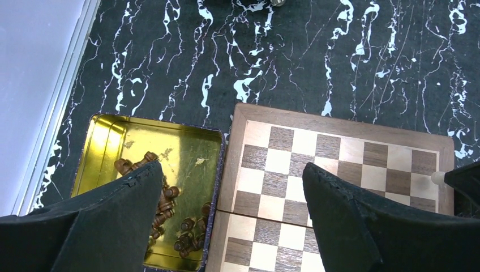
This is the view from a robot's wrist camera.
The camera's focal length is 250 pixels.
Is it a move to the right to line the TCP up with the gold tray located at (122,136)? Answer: No.
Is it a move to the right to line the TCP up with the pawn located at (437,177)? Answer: Yes.
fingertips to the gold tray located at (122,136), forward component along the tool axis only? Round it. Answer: Approximately 15 centimetres.
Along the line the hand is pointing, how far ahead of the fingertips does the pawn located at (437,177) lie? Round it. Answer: Approximately 7 centimetres.
